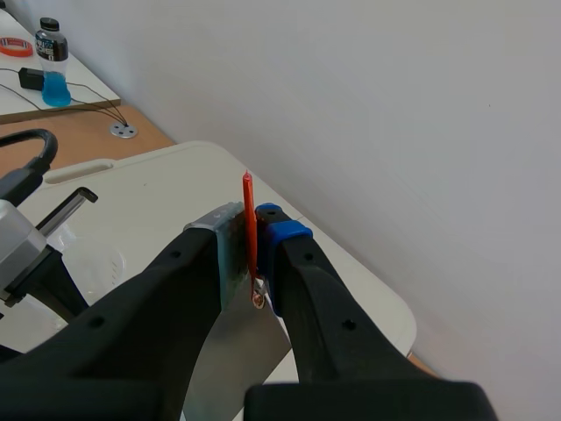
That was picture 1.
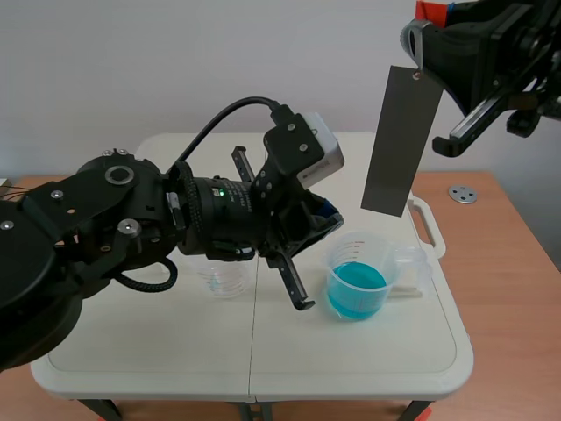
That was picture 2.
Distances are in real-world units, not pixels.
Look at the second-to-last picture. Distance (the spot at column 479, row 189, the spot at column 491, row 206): 34 mm
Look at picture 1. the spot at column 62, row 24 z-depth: 1152 mm
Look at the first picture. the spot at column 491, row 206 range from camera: 564 mm
